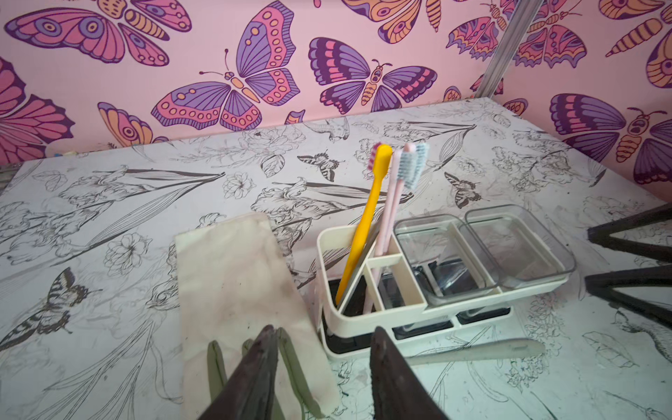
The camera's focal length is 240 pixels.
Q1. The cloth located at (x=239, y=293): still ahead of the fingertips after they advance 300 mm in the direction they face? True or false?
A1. False.

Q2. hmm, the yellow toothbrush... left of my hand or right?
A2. Right.

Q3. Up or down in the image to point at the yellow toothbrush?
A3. Up.

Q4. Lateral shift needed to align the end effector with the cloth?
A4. Left by 99 mm.

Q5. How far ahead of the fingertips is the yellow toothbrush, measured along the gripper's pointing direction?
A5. 110 mm.

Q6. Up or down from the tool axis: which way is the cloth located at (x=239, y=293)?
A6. Down.

